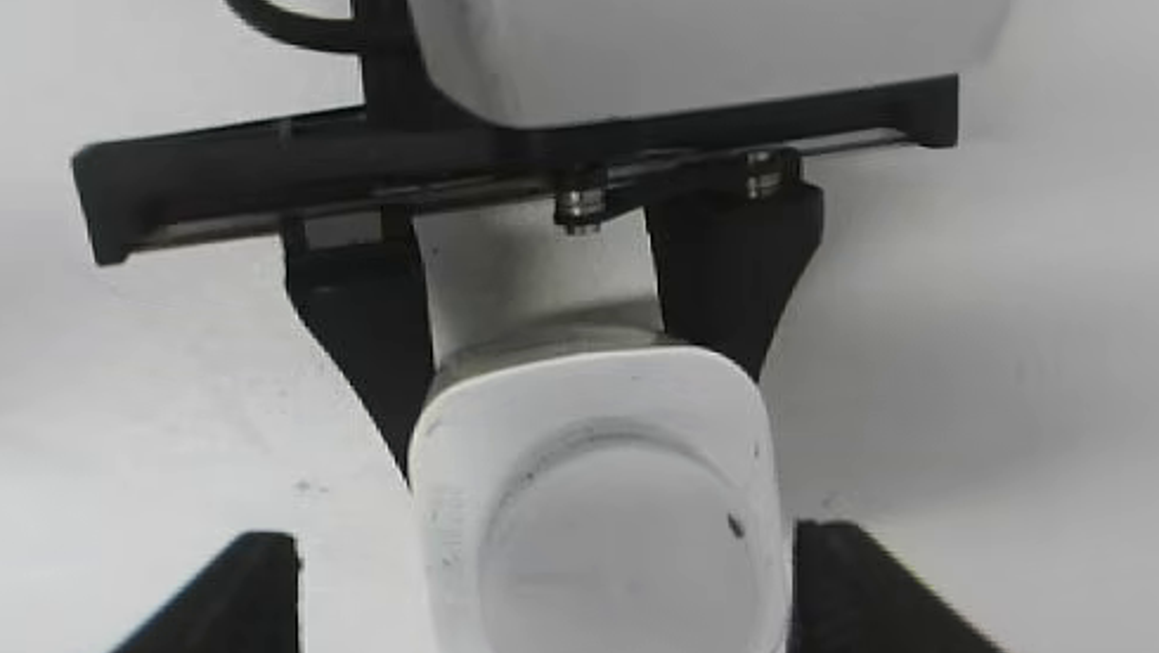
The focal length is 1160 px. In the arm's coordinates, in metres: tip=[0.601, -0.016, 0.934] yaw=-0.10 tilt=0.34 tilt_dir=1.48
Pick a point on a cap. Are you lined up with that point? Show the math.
Cap: at (611, 576)
Going straight down, the gripper lands at: (547, 554)
Offset right in the image ≈ 0.007 m
Offset up in the image ≈ -0.003 m
Image right, in the arm's axes = (cos(yaw), sin(yaw)) = (cos(-0.10), sin(-0.10)) = (0.995, -0.100)
Image up, in the arm's axes = (-sin(yaw), cos(yaw)) = (0.100, 0.995)
Move = offset right * image right + offset up * image up = 0.007 * (0.995, -0.100) + (-0.003) * (0.100, 0.995) = (0.007, -0.004) m
Target = tip + move = (0.601, -0.016) + (0.007, -0.004) = (0.608, -0.020) m
Distance to move = sqrt(0.007^2 + (-0.004)^2) = 0.008 m
Lined up (within 0.02 m)? 0.008 < 0.02, so yes
